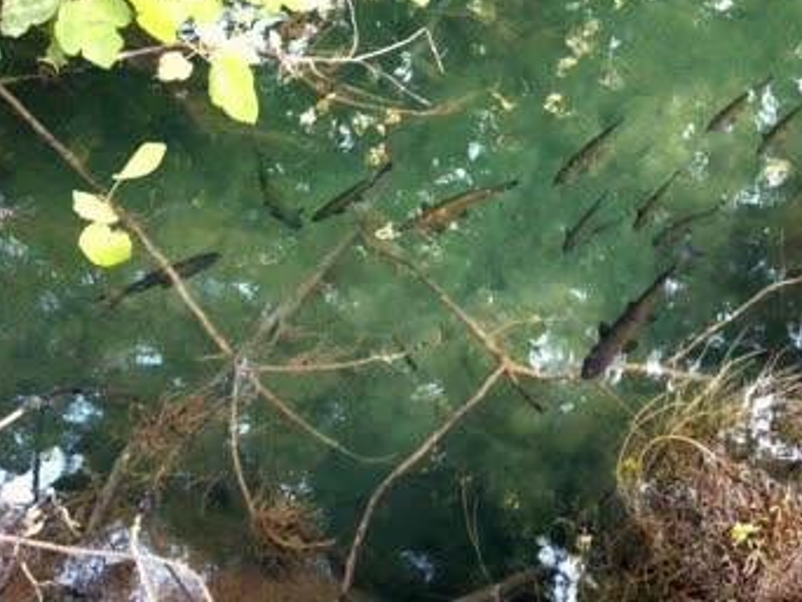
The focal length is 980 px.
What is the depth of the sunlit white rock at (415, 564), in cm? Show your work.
Edge pixels: (403, 551), (433, 581)
Real size ≈ 16.8 cm
Size in pixels = √((433 - 403)² + (581 - 551)²) = 42 px
Distance from the camera = focal length × real size / size in pixels = 980 × 16.8 / 42 = 392.0 cm
